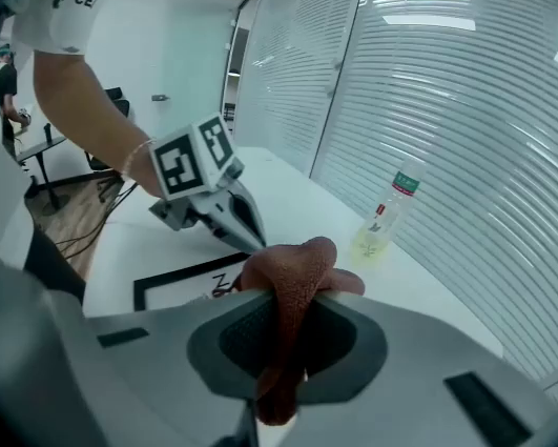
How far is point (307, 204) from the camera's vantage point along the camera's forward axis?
42.5 cm

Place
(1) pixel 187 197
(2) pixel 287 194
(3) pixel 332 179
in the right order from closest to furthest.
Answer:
(1) pixel 187 197 < (2) pixel 287 194 < (3) pixel 332 179

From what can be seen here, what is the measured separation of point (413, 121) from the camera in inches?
10.32

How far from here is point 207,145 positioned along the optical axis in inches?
5.54

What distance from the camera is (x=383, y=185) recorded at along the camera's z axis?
1.260 ft

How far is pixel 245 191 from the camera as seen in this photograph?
9.70 inches

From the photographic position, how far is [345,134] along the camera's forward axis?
0.444m

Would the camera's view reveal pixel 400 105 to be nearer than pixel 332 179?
Yes

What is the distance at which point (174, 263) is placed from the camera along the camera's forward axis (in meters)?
0.223

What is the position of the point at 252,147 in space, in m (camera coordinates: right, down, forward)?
(-0.148, -0.409, 0.804)

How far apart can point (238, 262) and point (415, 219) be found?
0.421 metres

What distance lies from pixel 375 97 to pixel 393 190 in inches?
12.88

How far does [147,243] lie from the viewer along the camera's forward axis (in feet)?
0.778

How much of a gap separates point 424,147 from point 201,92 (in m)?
2.360

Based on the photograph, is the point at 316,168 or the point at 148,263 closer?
the point at 148,263

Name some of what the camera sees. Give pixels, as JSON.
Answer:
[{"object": "rust-brown bunched cloth", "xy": [293, 263]}]

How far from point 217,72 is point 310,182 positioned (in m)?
2.128

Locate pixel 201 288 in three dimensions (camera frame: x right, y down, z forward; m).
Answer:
(-0.104, 0.088, 0.198)
